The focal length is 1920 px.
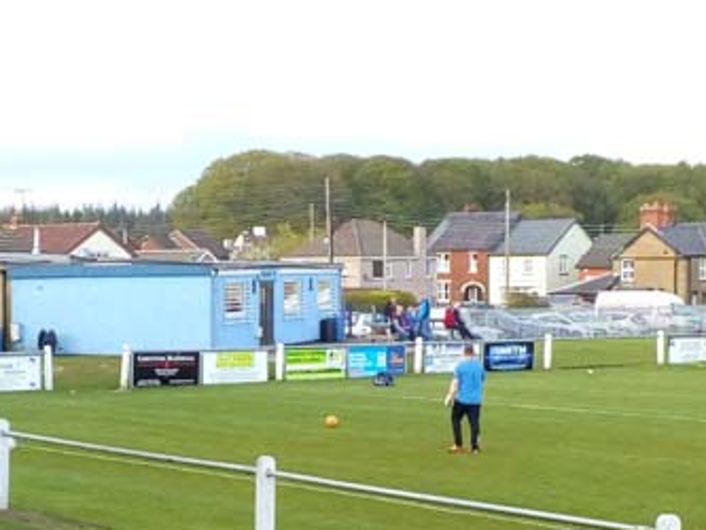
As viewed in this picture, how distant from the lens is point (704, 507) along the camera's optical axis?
1763 centimetres

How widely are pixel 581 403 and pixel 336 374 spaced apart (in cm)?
902

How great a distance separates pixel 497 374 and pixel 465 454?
1959 cm

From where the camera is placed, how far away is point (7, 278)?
153 ft

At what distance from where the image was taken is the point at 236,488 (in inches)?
720

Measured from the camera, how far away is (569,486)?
19406 mm

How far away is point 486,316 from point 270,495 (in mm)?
54598

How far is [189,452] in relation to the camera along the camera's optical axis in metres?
22.9

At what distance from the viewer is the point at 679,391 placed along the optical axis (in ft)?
118

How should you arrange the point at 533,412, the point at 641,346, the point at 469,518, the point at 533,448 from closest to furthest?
the point at 469,518 < the point at 533,448 < the point at 533,412 < the point at 641,346

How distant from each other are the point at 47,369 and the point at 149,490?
18.1 m

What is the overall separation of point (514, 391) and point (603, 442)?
1138 cm

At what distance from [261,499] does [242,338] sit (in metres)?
34.7

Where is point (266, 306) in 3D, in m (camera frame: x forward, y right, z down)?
(48.81, -2.21, 1.05)

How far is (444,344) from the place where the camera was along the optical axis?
4347 centimetres

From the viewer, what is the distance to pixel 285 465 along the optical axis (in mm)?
21391

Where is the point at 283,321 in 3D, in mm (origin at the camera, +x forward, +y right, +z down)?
(49809, -1820, 1457)

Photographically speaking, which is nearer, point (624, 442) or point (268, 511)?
point (268, 511)

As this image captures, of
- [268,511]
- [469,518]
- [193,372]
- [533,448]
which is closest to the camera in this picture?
[268,511]

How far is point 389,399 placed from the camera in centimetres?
3325

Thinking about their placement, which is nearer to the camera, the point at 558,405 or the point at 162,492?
the point at 162,492

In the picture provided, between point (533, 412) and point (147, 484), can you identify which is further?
point (533, 412)

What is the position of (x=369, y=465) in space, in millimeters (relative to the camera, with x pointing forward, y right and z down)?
(21348, 183, 2219)
